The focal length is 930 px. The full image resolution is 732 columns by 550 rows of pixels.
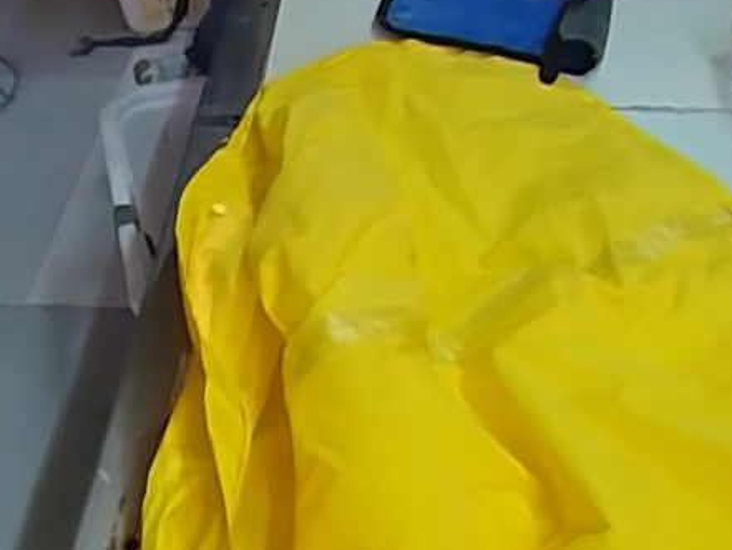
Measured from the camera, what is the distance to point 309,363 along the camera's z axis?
0.48 metres

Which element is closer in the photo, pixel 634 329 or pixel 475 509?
pixel 475 509

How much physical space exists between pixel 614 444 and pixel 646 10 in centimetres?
67.1

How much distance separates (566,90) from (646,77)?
0.585ft

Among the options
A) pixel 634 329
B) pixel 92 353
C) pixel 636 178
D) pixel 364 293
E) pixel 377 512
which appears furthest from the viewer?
pixel 92 353

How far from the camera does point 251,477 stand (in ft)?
1.86

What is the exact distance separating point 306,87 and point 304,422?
39.3 cm

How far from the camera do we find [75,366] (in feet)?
6.06

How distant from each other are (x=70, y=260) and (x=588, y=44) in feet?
4.67

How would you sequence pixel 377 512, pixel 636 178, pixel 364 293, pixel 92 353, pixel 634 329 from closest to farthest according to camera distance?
pixel 377 512, pixel 364 293, pixel 634 329, pixel 636 178, pixel 92 353

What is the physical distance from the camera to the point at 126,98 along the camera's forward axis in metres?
1.73

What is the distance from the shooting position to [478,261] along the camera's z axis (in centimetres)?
66.8

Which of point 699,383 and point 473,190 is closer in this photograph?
point 699,383

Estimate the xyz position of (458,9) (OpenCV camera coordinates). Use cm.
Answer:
(9.5, -27.1, 94.1)

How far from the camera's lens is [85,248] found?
200.7 centimetres

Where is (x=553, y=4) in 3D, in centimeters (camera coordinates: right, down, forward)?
(20.0, -28.8, 98.2)

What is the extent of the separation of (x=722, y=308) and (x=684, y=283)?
0.100 ft

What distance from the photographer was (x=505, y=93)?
83.7cm

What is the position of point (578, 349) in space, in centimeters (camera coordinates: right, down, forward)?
(12.9, 4.5, 56.1)

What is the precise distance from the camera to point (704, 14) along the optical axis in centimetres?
103.8

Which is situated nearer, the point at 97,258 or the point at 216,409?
the point at 216,409

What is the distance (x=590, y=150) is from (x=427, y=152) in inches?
5.40

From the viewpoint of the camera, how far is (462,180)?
733 mm
